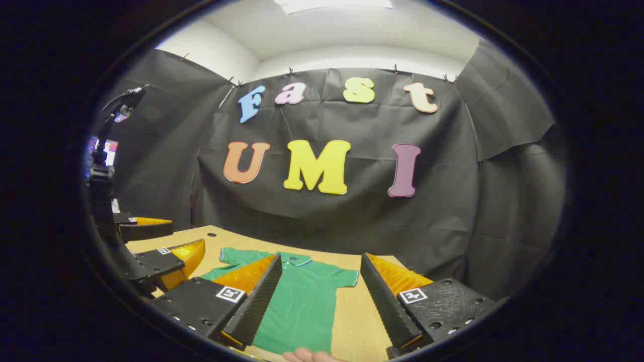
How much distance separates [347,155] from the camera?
835mm

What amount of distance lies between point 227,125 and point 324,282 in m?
1.302

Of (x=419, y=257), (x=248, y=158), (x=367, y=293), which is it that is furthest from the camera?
(x=248, y=158)

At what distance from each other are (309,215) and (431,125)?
0.929 meters

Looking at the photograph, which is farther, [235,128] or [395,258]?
[235,128]

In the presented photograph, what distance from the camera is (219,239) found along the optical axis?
0.668 metres

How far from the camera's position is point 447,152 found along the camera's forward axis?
69.8 cm

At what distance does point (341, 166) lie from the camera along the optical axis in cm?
83.7

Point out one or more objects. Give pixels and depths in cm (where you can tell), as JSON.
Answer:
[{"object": "shirt", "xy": [302, 296], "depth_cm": 36.6}, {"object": "dark stand", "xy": [100, 176]}, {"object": "bare table", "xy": [352, 322]}]

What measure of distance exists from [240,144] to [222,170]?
0.233 metres

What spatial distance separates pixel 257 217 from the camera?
883mm

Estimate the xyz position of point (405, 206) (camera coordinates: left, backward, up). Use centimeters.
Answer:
(-42.5, -75.0, -12.5)

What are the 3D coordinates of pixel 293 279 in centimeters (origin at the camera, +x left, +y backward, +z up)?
(10.4, -46.4, -37.2)

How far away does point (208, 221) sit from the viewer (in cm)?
90.9

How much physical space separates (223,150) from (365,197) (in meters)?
0.996

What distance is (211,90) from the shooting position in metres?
0.888

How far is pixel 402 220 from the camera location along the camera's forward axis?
0.755 meters

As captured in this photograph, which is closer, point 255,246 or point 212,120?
point 255,246
